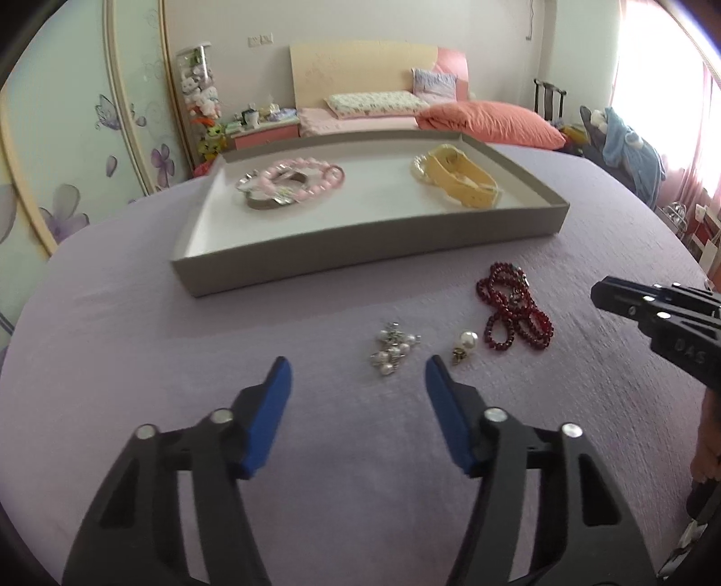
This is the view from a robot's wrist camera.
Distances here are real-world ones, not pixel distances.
Q1. Can you measure the point at x=148, y=172 to the point at x=208, y=211?
A1. 135.6 centimetres.

Q2. What is the distance between the point at x=352, y=206 and the point at x=371, y=505, measured point to point?
A2. 22.1 centimetres.

Q3. From the camera, how far is the point at x=450, y=333?
A3. 15.1 centimetres.

Q4. Tell me the distance from the viewpoint to the point at x=319, y=384.
A4. 13.2 centimetres.

Q5. Work out how far the point at x=208, y=211 is from the camera's viewpoint.
A5. 22.5 centimetres.

